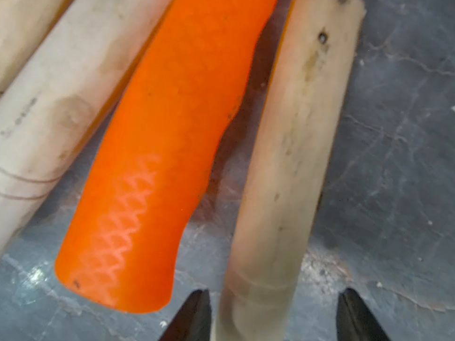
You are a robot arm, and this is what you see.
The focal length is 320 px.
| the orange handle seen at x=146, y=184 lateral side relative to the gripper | Left. |
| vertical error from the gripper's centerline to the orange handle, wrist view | Up 1.6 inches. |
